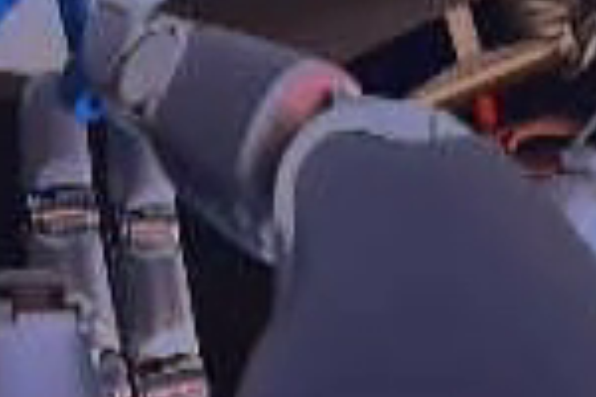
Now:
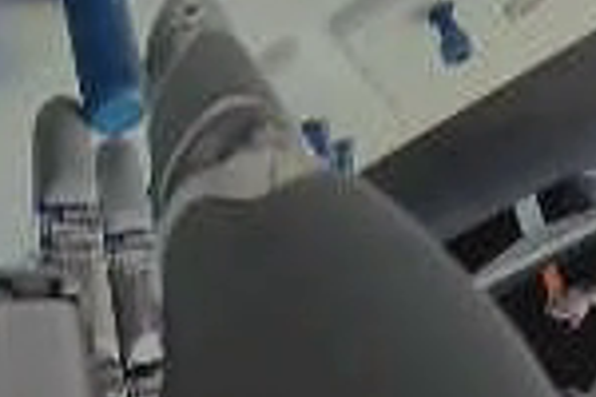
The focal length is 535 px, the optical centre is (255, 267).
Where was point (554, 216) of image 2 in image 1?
[490, 38]
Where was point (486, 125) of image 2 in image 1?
out of view
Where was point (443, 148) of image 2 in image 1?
out of view
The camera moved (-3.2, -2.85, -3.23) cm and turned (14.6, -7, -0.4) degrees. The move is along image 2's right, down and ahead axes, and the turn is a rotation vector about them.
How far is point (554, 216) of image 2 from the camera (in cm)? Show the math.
In image 1: (490, 38)
Lens distortion: too large to triangulate
Depth ≈ 152.4 cm
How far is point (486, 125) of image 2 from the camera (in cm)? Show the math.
In image 1: out of view, so can't triangulate
Depth ≈ 37.7 cm
